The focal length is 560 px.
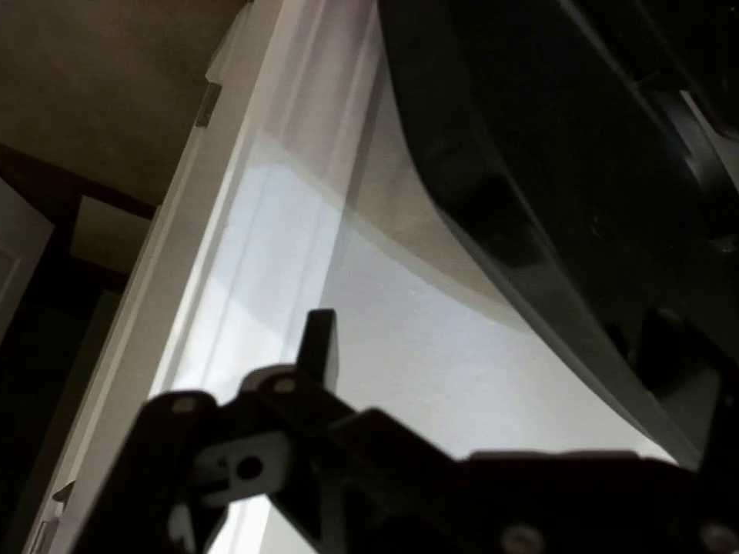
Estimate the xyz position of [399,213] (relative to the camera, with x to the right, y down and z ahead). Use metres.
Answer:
(0.017, -0.037, 0.327)

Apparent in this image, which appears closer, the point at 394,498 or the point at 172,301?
the point at 394,498

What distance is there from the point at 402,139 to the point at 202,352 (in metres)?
0.18

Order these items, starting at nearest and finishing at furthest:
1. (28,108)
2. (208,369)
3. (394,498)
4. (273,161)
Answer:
1. (394,498)
2. (208,369)
3. (273,161)
4. (28,108)

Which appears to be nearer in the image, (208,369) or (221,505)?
(221,505)

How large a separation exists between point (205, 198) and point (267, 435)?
0.656 ft

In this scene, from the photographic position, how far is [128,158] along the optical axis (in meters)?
1.59

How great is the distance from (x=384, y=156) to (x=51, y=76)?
1.32m

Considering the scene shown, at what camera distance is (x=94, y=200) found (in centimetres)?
180.5

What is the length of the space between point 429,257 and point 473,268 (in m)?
0.04

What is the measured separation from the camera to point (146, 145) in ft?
5.01

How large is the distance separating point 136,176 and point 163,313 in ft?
5.06

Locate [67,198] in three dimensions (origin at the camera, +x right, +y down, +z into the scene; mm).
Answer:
(-962, -252, 1834)

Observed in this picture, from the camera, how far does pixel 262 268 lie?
259 mm

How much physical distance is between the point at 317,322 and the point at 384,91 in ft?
0.73

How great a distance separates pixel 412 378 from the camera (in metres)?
0.31

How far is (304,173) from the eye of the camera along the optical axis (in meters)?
0.28

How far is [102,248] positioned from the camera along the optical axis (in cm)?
209.2

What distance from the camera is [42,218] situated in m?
1.91

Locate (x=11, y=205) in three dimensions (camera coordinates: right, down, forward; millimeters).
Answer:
(-1111, -221, 1793)

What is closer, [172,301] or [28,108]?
[172,301]

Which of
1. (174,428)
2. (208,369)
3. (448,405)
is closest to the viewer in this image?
(174,428)

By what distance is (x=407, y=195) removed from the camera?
332 mm
